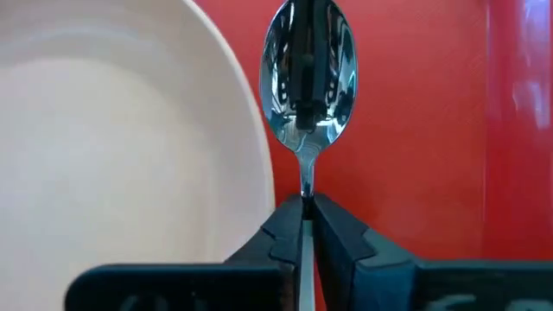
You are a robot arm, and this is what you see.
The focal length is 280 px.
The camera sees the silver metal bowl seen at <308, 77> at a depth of 4 in.
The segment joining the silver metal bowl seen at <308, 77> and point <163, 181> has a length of 3 in.
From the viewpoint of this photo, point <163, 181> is 5 in away.
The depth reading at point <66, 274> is 5 in.
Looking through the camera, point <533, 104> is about 4 in away.
